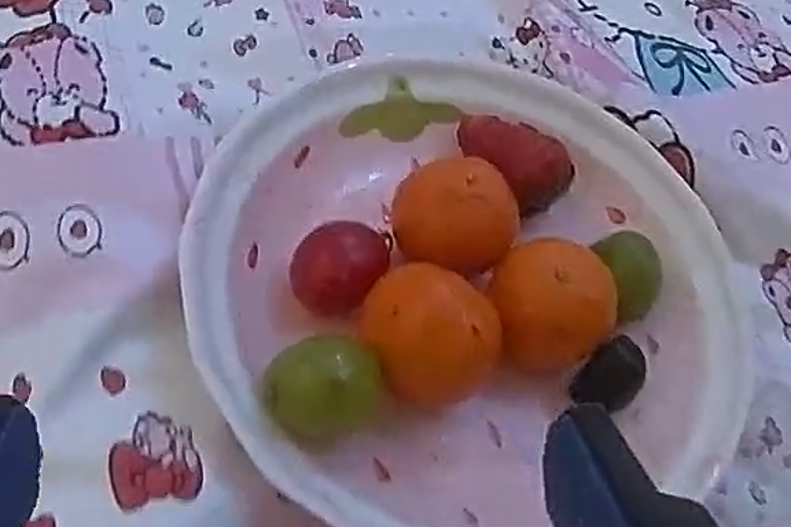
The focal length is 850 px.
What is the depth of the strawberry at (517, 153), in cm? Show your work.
Actual size ≈ 4.3 cm
Edge pixels: (478, 114), (559, 195)
Size in pixels = √((559 − 478)² + (195 − 114)²) = 115 px
Distance from the camera = focal length × actual size / size in pixels = 850 × 4.3 / 115 = 31.8 cm
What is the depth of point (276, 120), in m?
0.29
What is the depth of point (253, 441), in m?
0.22
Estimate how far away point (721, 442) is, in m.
0.24
